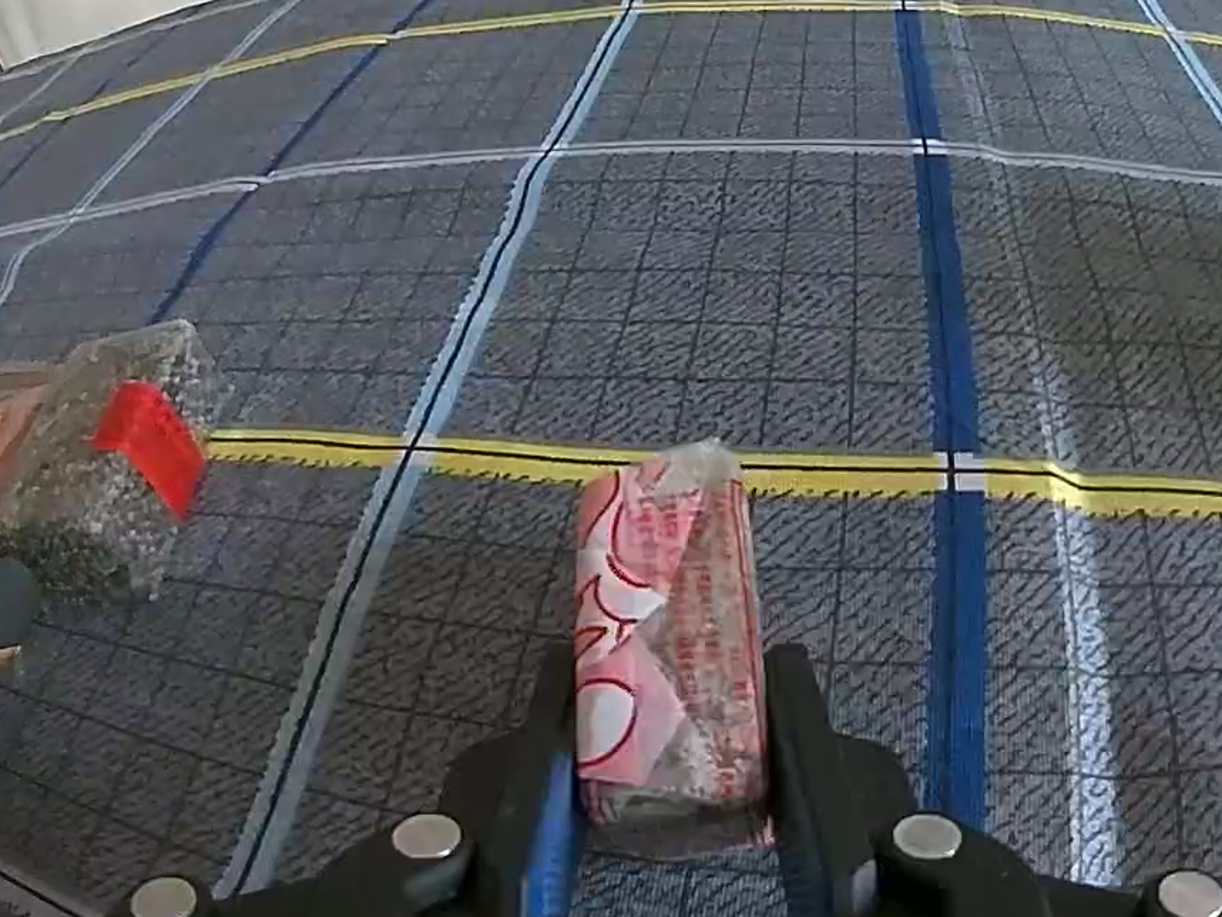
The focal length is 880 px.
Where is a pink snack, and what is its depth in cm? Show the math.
Location: (674, 622)
Endpoints: (574, 654), (762, 649)
Size in the image = √((762 - 574)² + (654 - 649)²) = 188 px
True size ≈ 2.2 cm
Depth = focal length × true size / size in the image = 880 × 2.2 / 188 = 10.3 cm
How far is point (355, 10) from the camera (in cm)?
36.3
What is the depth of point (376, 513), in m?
0.162
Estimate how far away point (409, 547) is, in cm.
15.6
